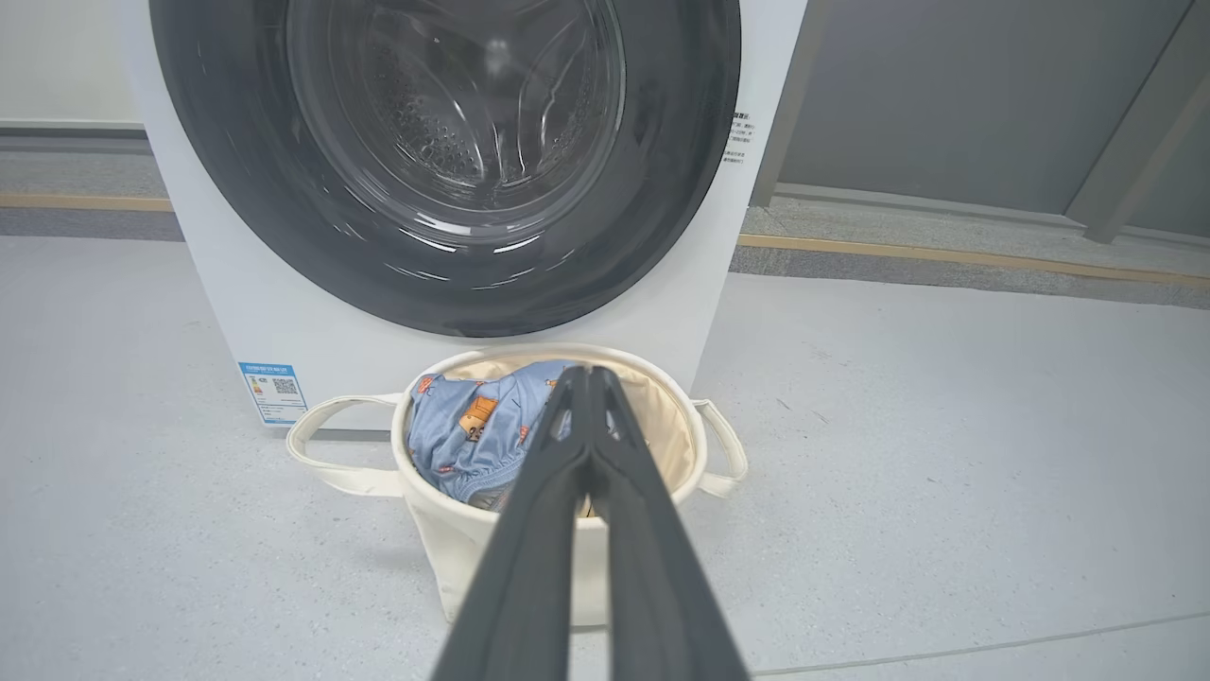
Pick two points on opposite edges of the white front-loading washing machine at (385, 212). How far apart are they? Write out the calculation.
Actual span ≈ 60.3 cm
Edge pixels: (176, 212), (744, 212)
Span in the image = 744 − 176 = 568 px
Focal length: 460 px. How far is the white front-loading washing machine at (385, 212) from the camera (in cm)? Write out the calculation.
Distance = focal length × actual span ÷ span in the image = 460 × 60.3 ÷ 568 = 48.8 cm
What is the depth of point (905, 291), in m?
1.335
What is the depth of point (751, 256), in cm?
129.5
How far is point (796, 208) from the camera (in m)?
1.485
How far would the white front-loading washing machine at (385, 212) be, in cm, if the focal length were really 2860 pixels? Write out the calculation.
Distance = focal length × actual span ÷ span in the image = 2860 × 60.3 ÷ 568 = 303.6 cm
